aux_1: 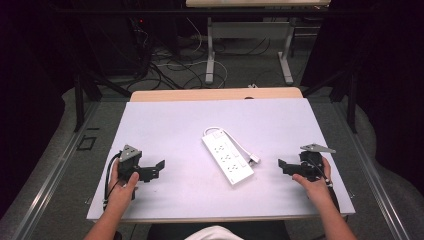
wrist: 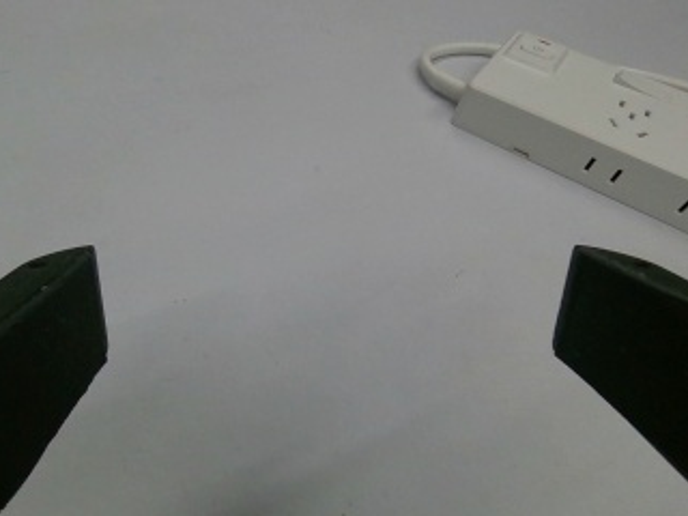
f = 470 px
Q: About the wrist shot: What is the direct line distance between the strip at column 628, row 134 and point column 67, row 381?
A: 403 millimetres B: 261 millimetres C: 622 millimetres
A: B
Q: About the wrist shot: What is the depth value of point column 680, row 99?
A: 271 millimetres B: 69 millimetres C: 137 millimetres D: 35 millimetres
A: A
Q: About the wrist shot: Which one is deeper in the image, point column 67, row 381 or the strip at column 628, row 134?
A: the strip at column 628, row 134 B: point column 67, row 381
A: A
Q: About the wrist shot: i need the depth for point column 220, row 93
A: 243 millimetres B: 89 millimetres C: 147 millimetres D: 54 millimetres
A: A
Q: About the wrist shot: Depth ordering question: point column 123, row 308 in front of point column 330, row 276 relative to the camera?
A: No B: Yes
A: B
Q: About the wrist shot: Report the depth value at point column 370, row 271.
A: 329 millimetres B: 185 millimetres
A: B
